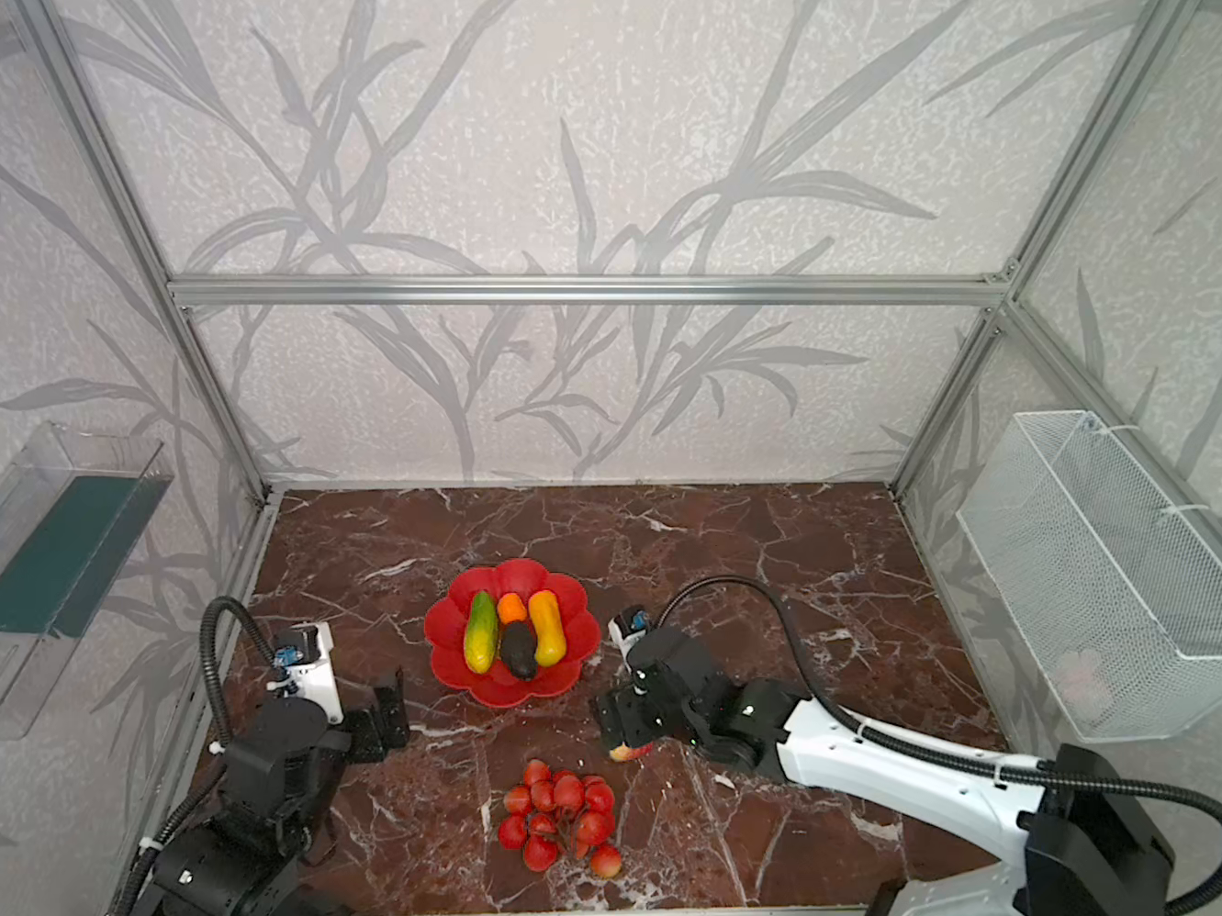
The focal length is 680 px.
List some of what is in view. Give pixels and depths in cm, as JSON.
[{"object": "dark fake avocado", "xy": [519, 642], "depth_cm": 97.8}, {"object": "yellow orange fake squash", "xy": [552, 646], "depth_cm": 98.0}, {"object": "green yellow fake mango", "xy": [480, 627], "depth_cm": 99.7}, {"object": "red fake grape bunch", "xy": [553, 814], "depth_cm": 83.8}, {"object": "red flower-shaped fruit bowl", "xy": [444, 627], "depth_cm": 101.4}]
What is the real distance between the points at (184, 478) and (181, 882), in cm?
74.7
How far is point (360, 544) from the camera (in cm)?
115.8
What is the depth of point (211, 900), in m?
0.462
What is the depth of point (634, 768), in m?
0.908
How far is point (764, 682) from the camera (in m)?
0.620
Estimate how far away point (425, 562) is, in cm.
113.3
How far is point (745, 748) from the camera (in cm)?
58.3
